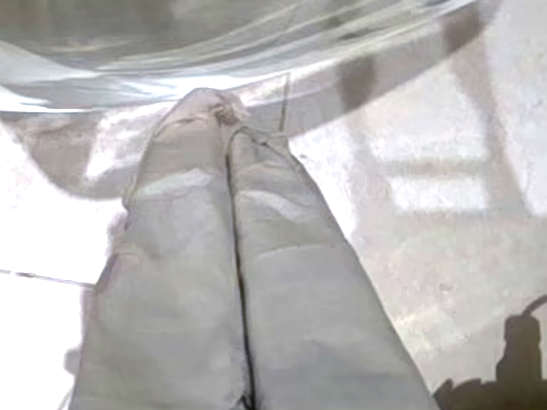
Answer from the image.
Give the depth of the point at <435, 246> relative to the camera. 29.5 in
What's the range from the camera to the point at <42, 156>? 27.9 in
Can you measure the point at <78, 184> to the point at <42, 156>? 1.5 in
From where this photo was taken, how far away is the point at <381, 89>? 29.9 in
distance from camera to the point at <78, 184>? 28.0 in
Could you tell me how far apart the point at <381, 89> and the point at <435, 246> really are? 5.2 in
